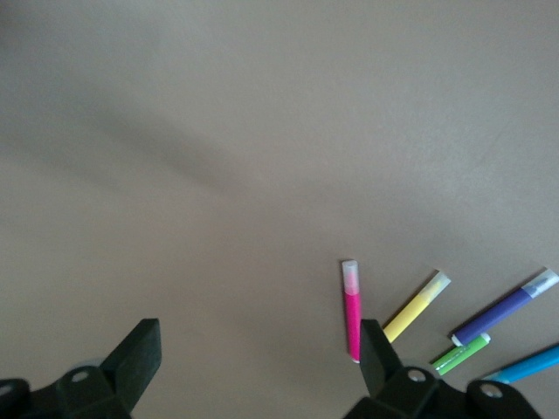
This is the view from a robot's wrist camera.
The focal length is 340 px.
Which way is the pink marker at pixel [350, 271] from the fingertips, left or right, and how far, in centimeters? Around 8.3 centimeters to the right.
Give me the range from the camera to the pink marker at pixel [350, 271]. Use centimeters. The depth is 36.1 centimeters.
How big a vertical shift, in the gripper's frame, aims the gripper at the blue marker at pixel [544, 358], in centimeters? 12.8 centimeters down in the wrist view.
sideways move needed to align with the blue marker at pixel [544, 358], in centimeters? For the blue marker at pixel [544, 358]: 31.8 centimeters to the right.
